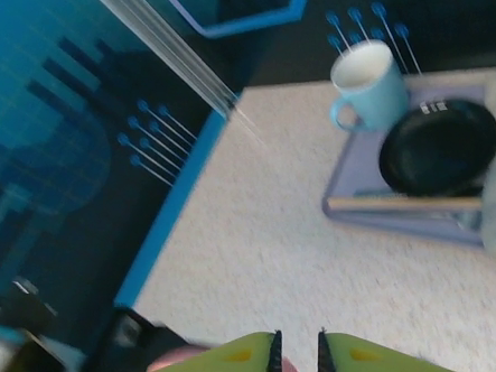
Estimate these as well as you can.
Is the gripper opening of 2 in wide enough to fit around the light blue mug?
no
quick one: in the image, would the purple tray seen at (356, 171) go down or up to get to the light blue mug?
up
Quick one: in the image, is the light blue mug right of the black plate seen at (441, 146) or left of it?
left
